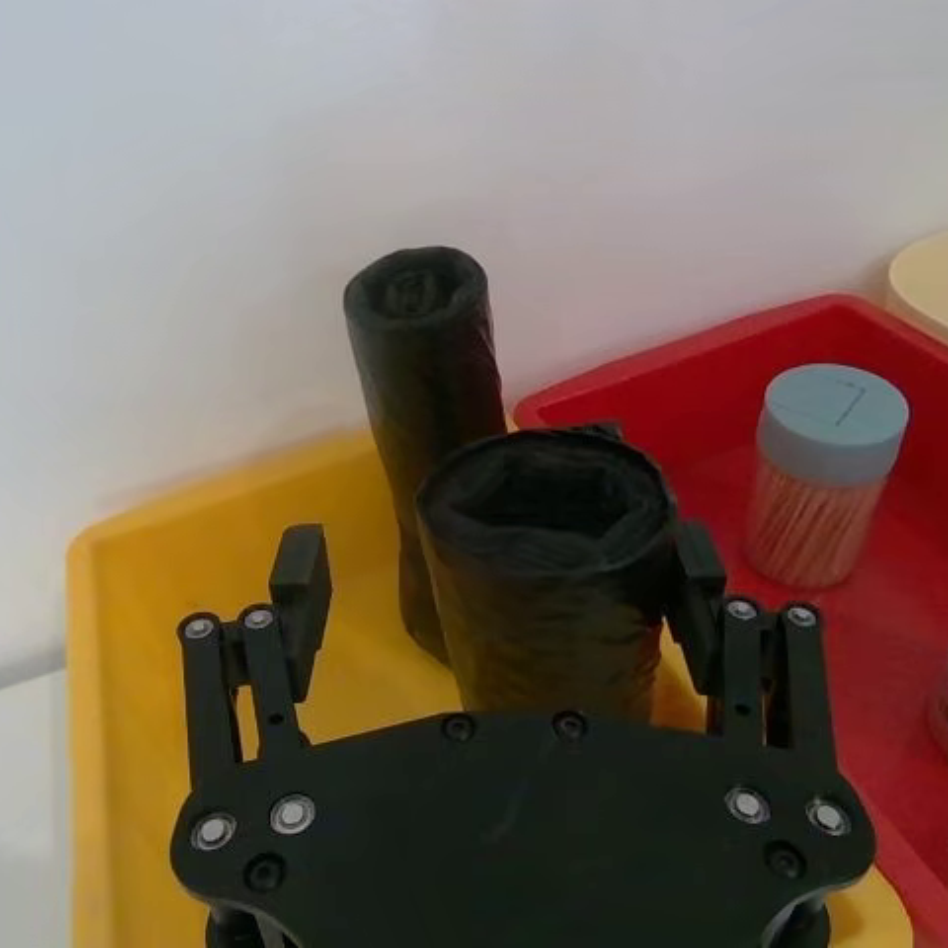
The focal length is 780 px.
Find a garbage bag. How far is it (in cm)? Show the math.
Position in the image: (532, 514)
Edge pixels: (429, 564), (668, 578)
Size in pixels = √((668 − 429)² + (578 − 564)²) = 239 px
Physical size ≈ 5.0 cm
Distance = focal length × physical size ÷ size in pixels = 780 × 5.0 ÷ 239 = 16.3 cm
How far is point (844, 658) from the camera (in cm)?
31.8
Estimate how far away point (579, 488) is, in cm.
17.1
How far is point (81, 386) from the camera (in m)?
0.300
